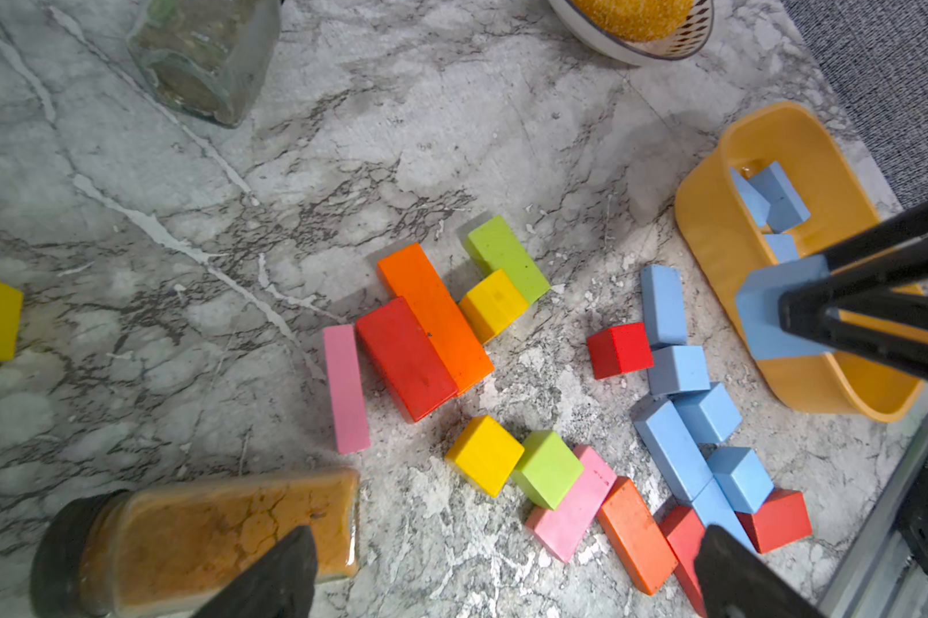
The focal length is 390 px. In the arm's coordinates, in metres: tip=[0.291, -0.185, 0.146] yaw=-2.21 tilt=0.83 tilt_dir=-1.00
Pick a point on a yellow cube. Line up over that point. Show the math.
Yellow cube: pixel (485, 453)
Where the gripper would land: (412, 492)
Offset right in the picture ~ 0.032 m
Offset up in the picture ~ 0.019 m
Picture right, in the arm's axes = (cos(yaw), sin(yaw)) = (cos(-2.21), sin(-2.21)) = (-0.597, -0.803)
Picture up, in the arm's axes = (-sin(yaw), cos(yaw)) = (0.803, -0.597)
Move = offset right * picture right + offset up * picture up = 0.032 * (-0.597, -0.803) + 0.019 * (0.803, -0.597) = (-0.004, -0.037) m
New position = tip + move = (0.291, -0.185) + (-0.004, -0.037) = (0.287, -0.222) m
Distance to move = sqrt((-0.004)**2 + (-0.037)**2) = 0.037 m
Already lined up (within 0.02 m)? 0.037 >= 0.02, so no
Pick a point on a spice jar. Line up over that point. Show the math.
Spice jar: pixel (202, 39)
Where the gripper would land: (412, 492)
Offset right in the picture ~ -0.123 m
Offset up in the picture ~ 0.203 m
Picture right, in the arm's axes = (cos(yaw), sin(yaw)) = (cos(-2.21), sin(-2.21)) = (-0.597, -0.803)
Picture up, in the arm's axes = (-sin(yaw), cos(yaw)) = (0.803, -0.597)
Move = offset right * picture right + offset up * picture up = -0.123 * (-0.597, -0.803) + 0.203 * (0.803, -0.597) = (0.236, -0.022) m
New position = tip + move = (0.291, -0.185) + (0.236, -0.022) = (0.527, -0.207) m
Distance to move = sqrt(0.236**2 + (-0.022)**2) = 0.237 m
Already lined up (within 0.02 m)? 0.237 >= 0.02, so no
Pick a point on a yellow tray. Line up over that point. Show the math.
Yellow tray: pixel (827, 384)
Where the gripper would land: (412, 492)
Offset right in the picture ~ 0.281 m
Offset up in the picture ~ 0.063 m
Picture right, in the arm's axes = (cos(yaw), sin(yaw)) = (cos(-2.21), sin(-2.21)) = (-0.597, -0.803)
Picture up, in the arm's axes = (-sin(yaw), cos(yaw)) = (0.803, -0.597)
Move = offset right * picture right + offset up * picture up = 0.281 * (-0.597, -0.803) + 0.063 * (0.803, -0.597) = (-0.117, -0.263) m
New position = tip + move = (0.291, -0.185) + (-0.117, -0.263) = (0.174, -0.448) m
Distance to move = sqrt((-0.117)**2 + (-0.263)**2) = 0.288 m
Already lined up (within 0.02 m)? 0.288 >= 0.02, so no
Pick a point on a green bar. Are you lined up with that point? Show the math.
Green bar: pixel (493, 245)
Where the gripper would land: (412, 492)
Offset right in the picture ~ 0.040 m
Offset up in the picture ~ 0.139 m
Picture right, in the arm's axes = (cos(yaw), sin(yaw)) = (cos(-2.21), sin(-2.21)) = (-0.597, -0.803)
Picture up, in the arm's axes = (-sin(yaw), cos(yaw)) = (0.803, -0.597)
Move = offset right * picture right + offset up * picture up = 0.040 * (-0.597, -0.803) + 0.139 * (0.803, -0.597) = (0.088, -0.115) m
New position = tip + move = (0.291, -0.185) + (0.088, -0.115) = (0.379, -0.300) m
Distance to move = sqrt(0.088**2 + (-0.115)**2) = 0.145 m
Lined up (within 0.02 m)? 0.145 >= 0.02, so no
